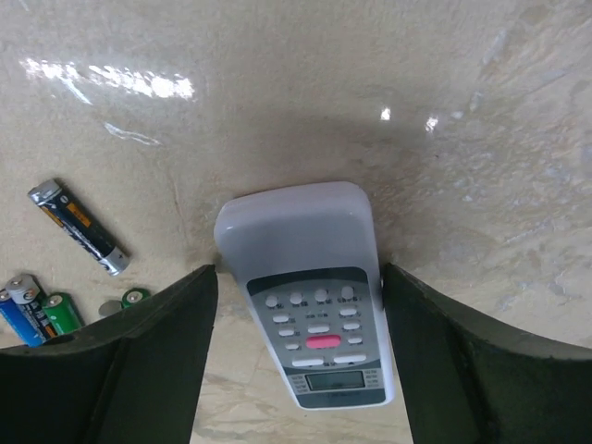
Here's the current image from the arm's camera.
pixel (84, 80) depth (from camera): 10.6cm
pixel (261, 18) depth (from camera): 9.4cm
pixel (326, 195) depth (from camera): 11.5cm
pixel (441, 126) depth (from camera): 11.0cm
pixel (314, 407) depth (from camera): 18.9cm
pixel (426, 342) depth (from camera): 9.4cm
